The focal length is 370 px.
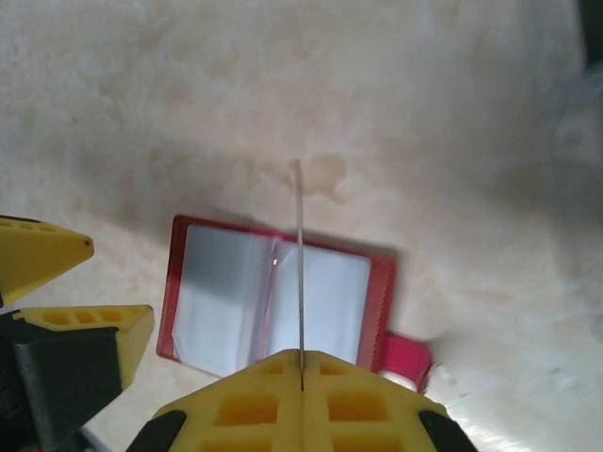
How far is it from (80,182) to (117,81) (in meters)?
0.101

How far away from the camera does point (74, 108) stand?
1.151 feet

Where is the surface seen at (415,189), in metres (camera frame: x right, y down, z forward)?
(0.060, -0.021, 0.197)

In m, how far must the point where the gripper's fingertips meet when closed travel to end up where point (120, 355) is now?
0.114

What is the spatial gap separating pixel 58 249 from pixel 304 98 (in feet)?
0.626

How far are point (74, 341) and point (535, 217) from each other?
208 millimetres

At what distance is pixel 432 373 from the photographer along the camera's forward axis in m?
0.193

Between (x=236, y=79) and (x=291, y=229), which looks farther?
(x=236, y=79)

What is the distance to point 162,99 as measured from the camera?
29.2 cm

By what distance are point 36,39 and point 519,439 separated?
0.529 m

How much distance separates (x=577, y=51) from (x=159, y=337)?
0.956 ft

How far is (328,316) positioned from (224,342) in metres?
0.074

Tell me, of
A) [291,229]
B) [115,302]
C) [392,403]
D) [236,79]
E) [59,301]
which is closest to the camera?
[392,403]

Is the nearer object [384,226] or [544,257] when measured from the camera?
[544,257]

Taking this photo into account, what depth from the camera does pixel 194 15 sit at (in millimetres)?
275

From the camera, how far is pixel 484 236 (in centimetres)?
18.1

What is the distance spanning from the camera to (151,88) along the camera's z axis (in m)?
0.298

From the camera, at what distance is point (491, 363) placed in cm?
18.0

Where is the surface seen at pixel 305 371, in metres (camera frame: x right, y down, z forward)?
(0.001, 0.030, 0.078)

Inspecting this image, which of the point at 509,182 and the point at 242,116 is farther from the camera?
the point at 242,116

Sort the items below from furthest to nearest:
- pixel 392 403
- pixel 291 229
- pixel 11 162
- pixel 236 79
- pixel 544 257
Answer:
1. pixel 11 162
2. pixel 236 79
3. pixel 291 229
4. pixel 544 257
5. pixel 392 403

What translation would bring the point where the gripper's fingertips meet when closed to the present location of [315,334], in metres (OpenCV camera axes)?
(0.008, 0.029, 0.133)

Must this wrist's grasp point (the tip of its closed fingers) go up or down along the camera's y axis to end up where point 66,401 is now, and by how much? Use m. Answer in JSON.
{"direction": "down", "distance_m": 0.037}

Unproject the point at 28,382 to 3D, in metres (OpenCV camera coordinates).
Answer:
(-0.107, 0.060, 0.144)

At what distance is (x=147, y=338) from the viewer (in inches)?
7.71

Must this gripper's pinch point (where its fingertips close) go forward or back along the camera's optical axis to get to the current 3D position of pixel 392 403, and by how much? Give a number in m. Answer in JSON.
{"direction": "back", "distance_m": 0.028}

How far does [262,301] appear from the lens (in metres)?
0.238
